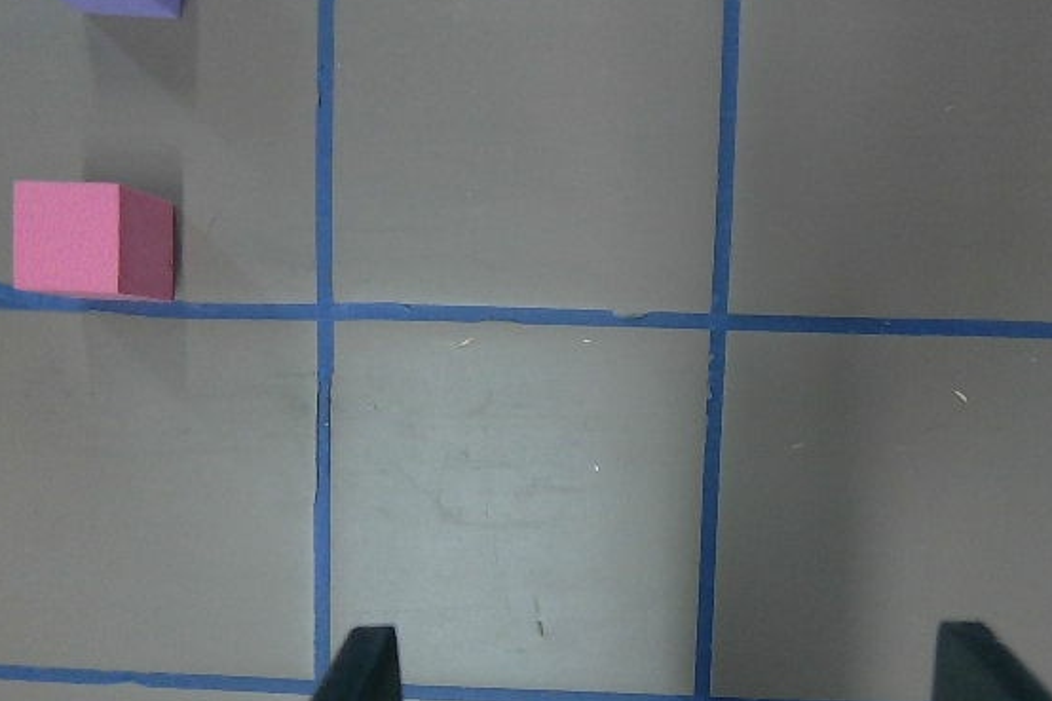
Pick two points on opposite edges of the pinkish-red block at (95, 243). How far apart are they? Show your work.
True span ≈ 6.1 cm
Opposite edges: (95, 181), (95, 295)
Span in the image = 295 - 181 = 114 px
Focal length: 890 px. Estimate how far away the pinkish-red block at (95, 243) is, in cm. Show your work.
Depth = focal length * true span / span in the image = 890 * 6.1 / 114 = 47.6 cm
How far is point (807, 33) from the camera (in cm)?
51.7
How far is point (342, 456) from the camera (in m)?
0.548
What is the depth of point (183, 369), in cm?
54.5
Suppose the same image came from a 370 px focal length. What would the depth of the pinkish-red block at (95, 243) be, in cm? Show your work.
Depth = focal length * true span / span in the image = 370 * 6.1 / 114 = 19.8 cm
